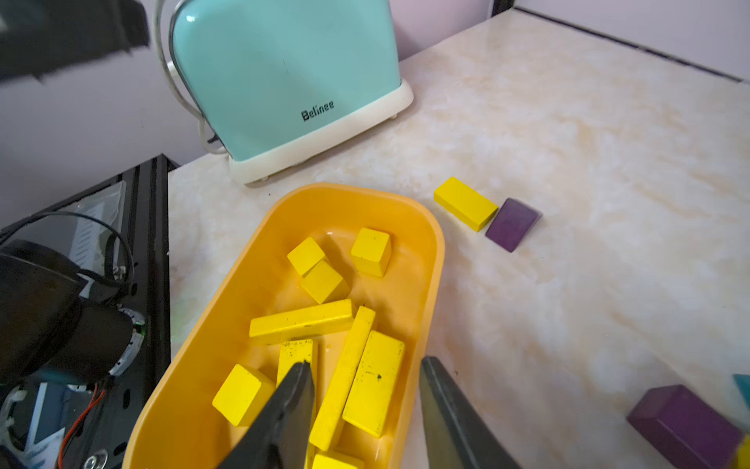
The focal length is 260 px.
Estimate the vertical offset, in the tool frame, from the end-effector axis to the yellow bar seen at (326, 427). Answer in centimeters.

down 10.4 cm

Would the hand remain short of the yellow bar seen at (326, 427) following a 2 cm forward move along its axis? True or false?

true

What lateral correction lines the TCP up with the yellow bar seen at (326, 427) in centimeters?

left 2.7 cm

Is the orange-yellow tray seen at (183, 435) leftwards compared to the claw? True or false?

true

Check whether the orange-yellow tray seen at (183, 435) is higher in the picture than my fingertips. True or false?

false

